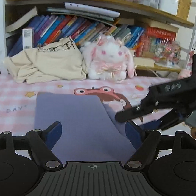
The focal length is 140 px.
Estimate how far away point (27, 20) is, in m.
0.48
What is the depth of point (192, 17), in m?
0.56
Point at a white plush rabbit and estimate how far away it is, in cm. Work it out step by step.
Location: (110, 59)
Edges: (101, 34), (114, 81)
Apparent span = √((114 − 101)² + (81 − 34)²) = 49 px
Physical span ≈ 18.8 cm
Distance from the camera = focal length × physical span / apparent span = 140 × 18.8 / 49 = 53.7 cm
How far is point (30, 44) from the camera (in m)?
0.51
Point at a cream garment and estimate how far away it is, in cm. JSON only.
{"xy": [49, 64], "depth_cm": 51.4}
